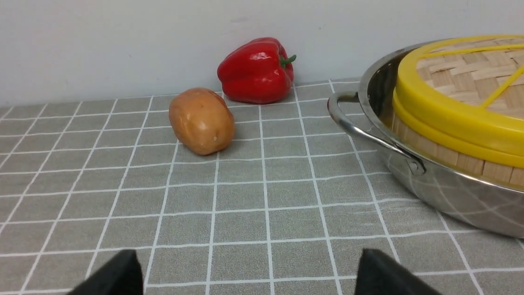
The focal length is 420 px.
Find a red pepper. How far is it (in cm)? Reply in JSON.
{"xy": [255, 73], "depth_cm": 49.1}
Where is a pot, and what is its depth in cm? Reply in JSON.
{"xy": [493, 205], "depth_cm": 28.0}
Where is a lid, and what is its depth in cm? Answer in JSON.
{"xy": [466, 89], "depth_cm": 30.5}
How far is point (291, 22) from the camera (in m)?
0.509
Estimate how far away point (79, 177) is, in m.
0.430
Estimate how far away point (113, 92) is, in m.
0.574
